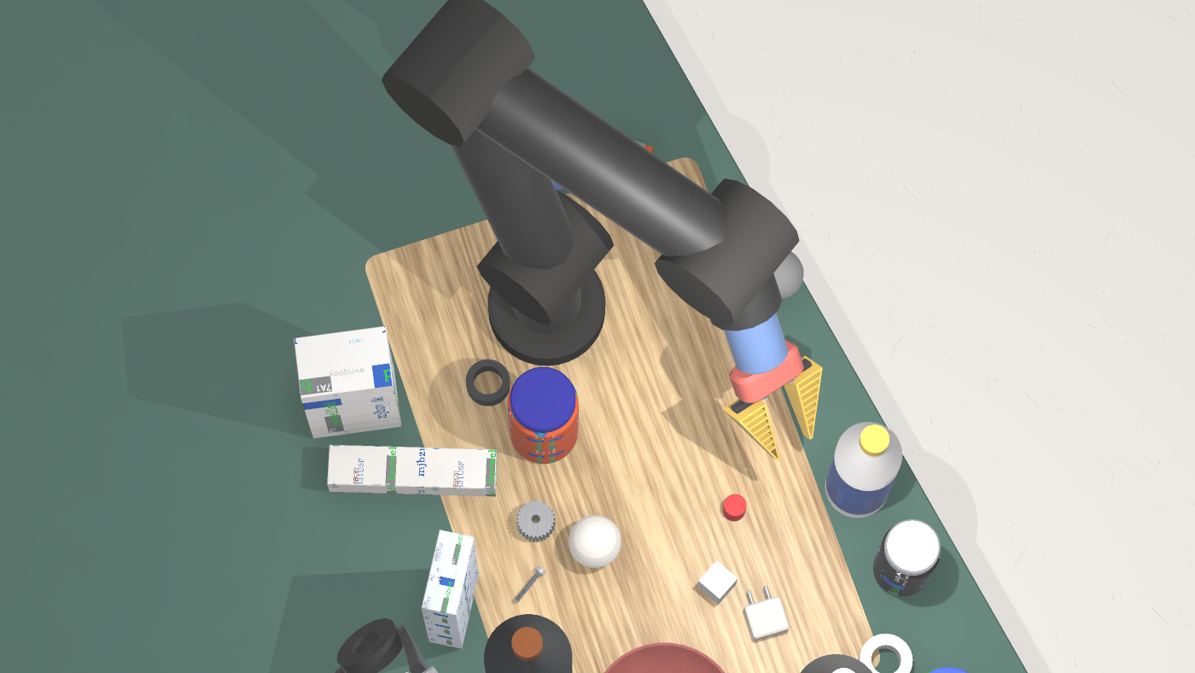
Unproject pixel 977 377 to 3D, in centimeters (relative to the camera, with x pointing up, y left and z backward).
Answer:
(-5.6, -51.2, -402.2)

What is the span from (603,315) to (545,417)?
190 mm

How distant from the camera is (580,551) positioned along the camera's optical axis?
125.73 inches

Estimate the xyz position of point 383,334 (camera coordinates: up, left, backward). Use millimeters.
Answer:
(2, 225, -3140)

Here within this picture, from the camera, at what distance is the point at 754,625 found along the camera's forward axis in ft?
10.51

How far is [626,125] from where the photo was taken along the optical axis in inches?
133.31

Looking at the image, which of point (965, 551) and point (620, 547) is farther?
point (965, 551)

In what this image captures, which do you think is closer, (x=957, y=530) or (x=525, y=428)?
(x=525, y=428)

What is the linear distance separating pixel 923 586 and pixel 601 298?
47.1 centimetres

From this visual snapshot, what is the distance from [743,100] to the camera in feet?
13.57

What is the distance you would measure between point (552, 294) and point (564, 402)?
0.414ft

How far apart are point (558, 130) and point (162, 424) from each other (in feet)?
2.30

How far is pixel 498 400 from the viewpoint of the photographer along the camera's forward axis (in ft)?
10.74

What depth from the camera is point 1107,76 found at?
13.619 feet

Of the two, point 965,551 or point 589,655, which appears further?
point 965,551

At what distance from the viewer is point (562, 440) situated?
3191mm

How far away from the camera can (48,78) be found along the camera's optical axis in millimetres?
3397
